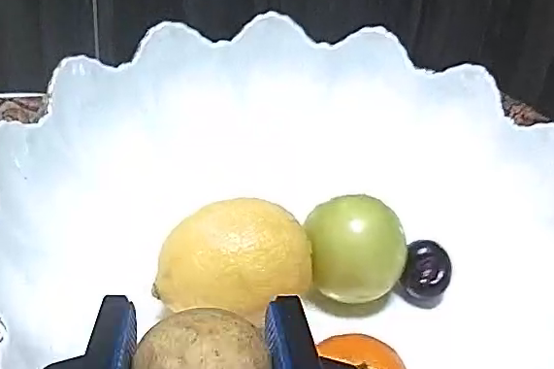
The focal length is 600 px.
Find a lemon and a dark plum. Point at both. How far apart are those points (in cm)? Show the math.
Lemon: pixel (234, 252), depth ≈ 21.7 cm
Dark plum: pixel (428, 270), depth ≈ 24.9 cm
Offset in the image plane ≈ 9.0 cm
Depth offset = 24.9 − 21.7 = 3.2 cm
Straight-line distance = √(offset in the image plane² + depth offset²) = √(9.0² + 3.2²) = 9.6 cm
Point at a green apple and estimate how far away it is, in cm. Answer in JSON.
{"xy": [355, 248], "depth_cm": 23.7}
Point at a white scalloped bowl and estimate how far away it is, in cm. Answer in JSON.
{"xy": [518, 183], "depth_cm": 27.3}
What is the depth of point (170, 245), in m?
0.228
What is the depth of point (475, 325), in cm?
24.8
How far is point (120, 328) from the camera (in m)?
0.110
